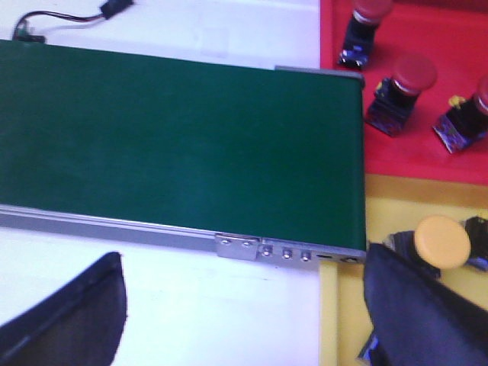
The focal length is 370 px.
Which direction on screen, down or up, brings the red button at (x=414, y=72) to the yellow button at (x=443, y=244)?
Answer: Down.
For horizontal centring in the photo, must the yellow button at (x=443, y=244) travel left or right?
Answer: Left.
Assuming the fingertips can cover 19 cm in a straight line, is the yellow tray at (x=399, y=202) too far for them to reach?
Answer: Yes.
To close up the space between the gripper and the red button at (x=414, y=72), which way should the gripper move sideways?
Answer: Right.
